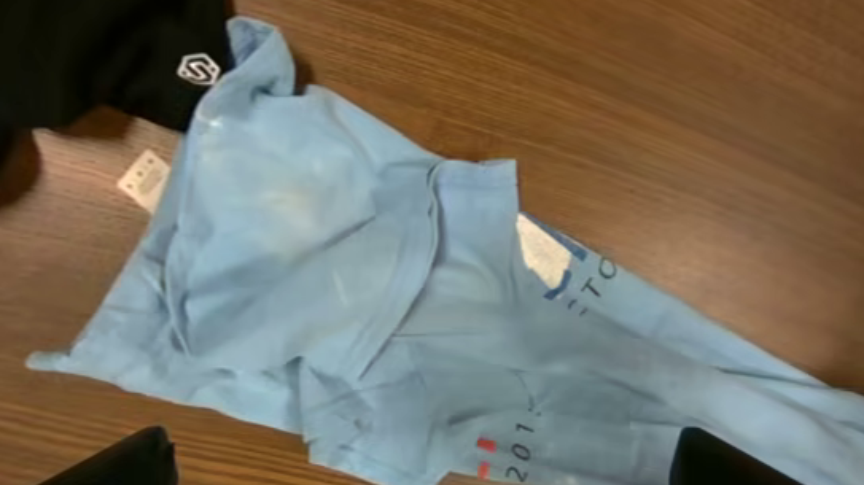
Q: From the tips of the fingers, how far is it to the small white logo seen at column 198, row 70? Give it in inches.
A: About 9.4 inches.
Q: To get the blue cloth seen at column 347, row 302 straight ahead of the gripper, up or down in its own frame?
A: Down.
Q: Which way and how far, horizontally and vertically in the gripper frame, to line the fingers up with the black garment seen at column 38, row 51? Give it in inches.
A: Left by 6.7 inches, then up by 2.3 inches.
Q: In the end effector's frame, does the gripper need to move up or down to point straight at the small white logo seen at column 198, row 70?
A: Up.
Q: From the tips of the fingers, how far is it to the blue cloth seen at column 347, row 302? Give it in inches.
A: About 7.9 inches.
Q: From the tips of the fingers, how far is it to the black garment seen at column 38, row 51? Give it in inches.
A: About 9.9 inches.
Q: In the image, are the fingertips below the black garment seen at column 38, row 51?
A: Yes.
